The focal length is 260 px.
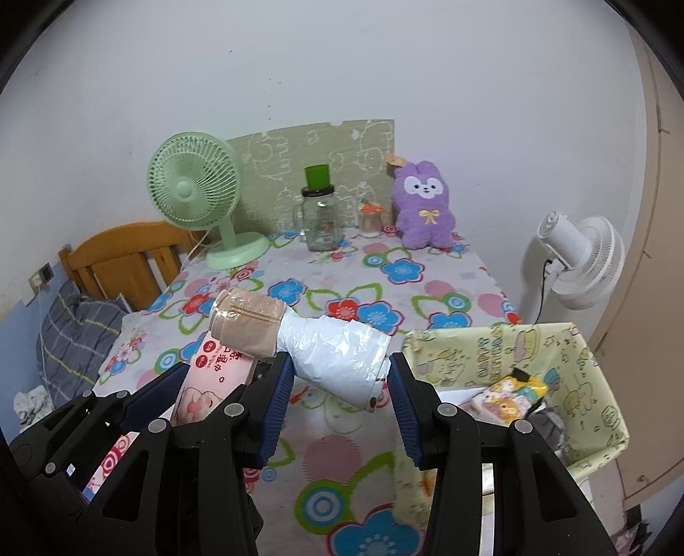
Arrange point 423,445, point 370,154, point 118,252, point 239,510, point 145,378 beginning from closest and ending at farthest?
point 239,510 → point 423,445 → point 145,378 → point 370,154 → point 118,252

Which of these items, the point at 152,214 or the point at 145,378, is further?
the point at 152,214

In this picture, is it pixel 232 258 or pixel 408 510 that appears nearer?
pixel 408 510

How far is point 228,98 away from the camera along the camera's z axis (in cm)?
48.8

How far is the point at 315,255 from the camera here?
573mm

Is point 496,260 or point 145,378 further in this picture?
point 496,260

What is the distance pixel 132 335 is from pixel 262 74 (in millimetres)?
654

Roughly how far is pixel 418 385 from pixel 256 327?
0.073 meters

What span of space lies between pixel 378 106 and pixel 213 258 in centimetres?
53.6

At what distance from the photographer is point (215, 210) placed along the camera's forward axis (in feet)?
1.519

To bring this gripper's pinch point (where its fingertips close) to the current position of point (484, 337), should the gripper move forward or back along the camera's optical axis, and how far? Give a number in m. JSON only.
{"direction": "forward", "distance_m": 0.082}

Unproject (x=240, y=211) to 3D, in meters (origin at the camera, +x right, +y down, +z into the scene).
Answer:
(-0.280, -0.230, 0.677)

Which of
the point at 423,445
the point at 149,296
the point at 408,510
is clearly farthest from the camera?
the point at 149,296

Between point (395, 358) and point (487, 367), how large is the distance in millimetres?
179

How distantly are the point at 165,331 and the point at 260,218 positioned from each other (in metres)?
0.411

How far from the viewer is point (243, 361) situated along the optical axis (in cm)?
13.3

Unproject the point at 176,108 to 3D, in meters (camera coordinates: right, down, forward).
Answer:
(-0.451, -0.510, 0.486)

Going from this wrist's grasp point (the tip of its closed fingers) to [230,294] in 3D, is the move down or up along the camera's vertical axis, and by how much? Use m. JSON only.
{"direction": "up", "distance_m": 0.036}

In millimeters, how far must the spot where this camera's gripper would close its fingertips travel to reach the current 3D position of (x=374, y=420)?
162

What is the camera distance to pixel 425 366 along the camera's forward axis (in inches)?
9.31

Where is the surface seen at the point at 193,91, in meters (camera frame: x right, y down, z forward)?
(-0.390, -0.537, 0.463)

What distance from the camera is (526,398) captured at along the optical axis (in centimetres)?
17.9

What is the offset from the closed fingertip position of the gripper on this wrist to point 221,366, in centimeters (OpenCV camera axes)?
(-6.6, 0.4, 0.2)

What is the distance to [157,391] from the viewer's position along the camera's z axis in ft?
0.345

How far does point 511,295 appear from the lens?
786 millimetres

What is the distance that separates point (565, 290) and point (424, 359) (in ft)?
1.983

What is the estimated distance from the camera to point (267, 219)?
689 millimetres
